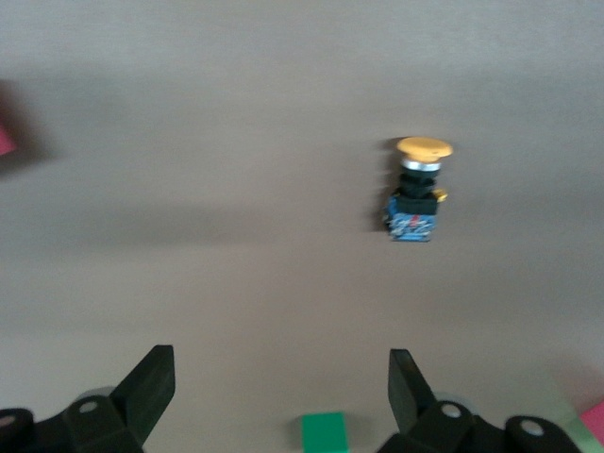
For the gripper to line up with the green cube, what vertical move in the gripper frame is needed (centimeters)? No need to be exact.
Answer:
down: 18 centimeters
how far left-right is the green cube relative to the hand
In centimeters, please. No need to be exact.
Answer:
right: 3 centimeters
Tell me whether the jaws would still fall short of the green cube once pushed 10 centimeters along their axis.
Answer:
yes
